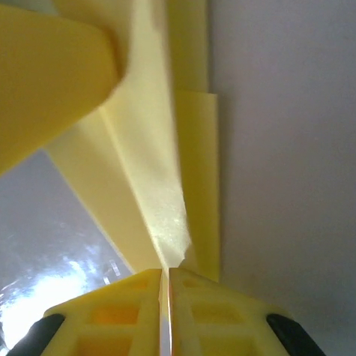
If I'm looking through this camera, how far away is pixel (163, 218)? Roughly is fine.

9cm

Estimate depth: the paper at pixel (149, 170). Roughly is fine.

9cm

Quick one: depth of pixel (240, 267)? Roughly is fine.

9cm

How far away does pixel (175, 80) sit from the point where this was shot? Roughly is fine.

7cm

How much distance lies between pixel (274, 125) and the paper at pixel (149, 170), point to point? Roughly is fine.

4cm

